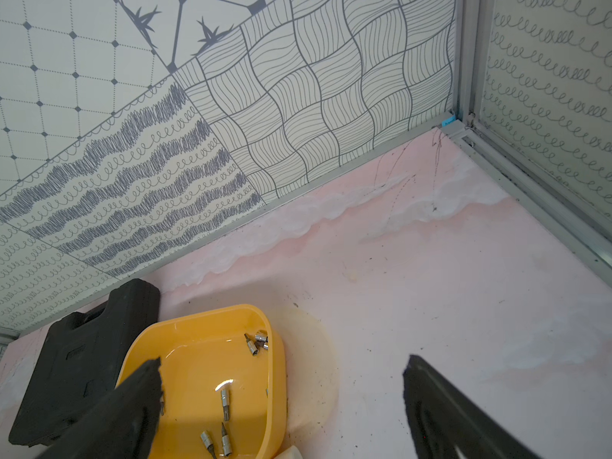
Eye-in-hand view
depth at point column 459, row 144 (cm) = 42.7
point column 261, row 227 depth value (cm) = 48.5
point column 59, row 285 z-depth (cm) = 54.8
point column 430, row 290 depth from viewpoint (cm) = 32.7
